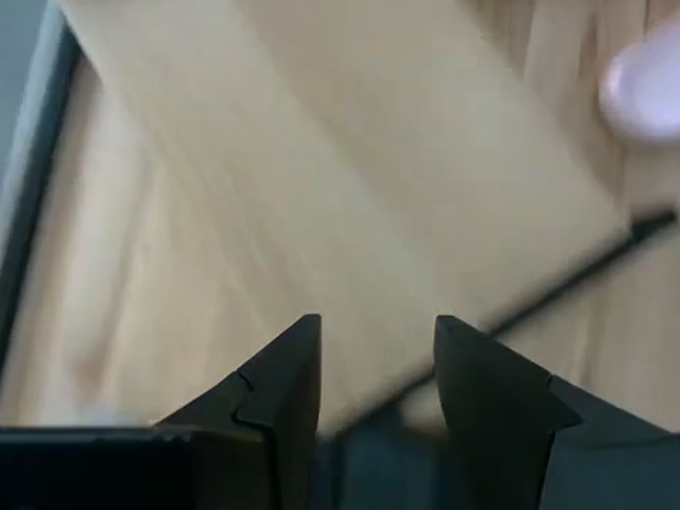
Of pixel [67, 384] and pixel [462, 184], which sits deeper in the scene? Pixel [67, 384]
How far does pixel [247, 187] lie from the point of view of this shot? 25.3 cm
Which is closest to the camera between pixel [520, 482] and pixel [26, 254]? Pixel [520, 482]
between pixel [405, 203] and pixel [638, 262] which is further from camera Pixel [638, 262]
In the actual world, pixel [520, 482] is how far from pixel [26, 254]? 47.7 cm
